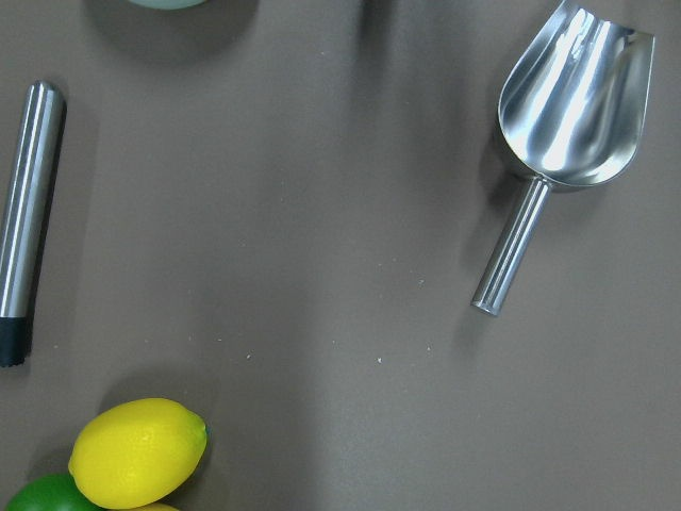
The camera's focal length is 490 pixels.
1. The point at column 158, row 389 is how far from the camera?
Roughly 0.367m.
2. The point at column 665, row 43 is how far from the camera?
Roughly 0.362m.
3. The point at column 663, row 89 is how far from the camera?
Roughly 0.362m.
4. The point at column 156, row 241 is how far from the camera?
Roughly 0.369m.
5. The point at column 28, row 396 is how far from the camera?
Roughly 0.369m.
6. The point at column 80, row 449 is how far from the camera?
Roughly 0.316m.
